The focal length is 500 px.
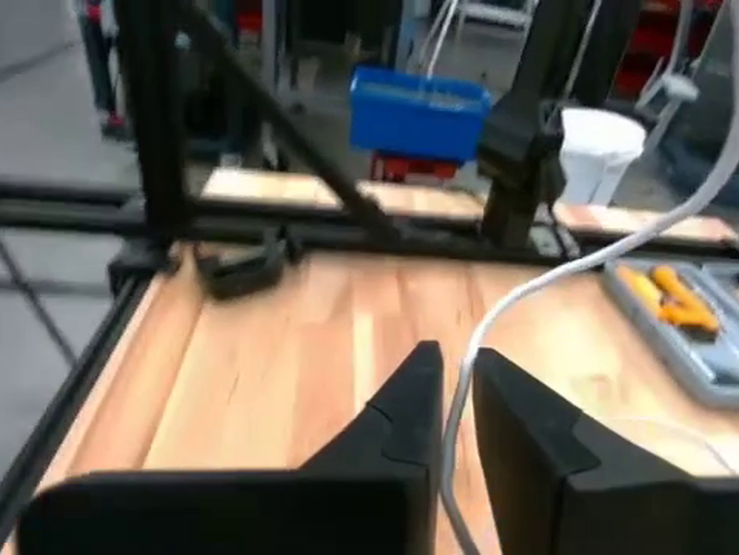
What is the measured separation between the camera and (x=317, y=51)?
300.1 cm

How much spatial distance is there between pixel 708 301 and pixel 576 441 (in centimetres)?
55.1

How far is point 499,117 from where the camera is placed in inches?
19.01

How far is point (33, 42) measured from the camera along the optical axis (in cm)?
358.6

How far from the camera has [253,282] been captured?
45.9 cm

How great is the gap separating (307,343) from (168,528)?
15.29 inches

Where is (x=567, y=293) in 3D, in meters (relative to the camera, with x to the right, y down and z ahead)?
(0.213, 0.017, 0.519)

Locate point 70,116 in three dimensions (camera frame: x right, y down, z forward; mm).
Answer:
(-1507, -815, 2649)

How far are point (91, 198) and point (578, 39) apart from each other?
51.5 cm

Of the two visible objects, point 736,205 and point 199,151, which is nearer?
point 736,205

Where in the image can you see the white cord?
[578,265]

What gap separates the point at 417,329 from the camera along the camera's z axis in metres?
0.448

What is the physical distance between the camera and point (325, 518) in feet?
0.112

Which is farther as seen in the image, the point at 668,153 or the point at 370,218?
the point at 668,153

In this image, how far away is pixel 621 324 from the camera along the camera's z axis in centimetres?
48.4

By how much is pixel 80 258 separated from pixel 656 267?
67.62 inches

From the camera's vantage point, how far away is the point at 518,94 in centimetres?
47.8

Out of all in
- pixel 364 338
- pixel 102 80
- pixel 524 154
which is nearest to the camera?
pixel 364 338
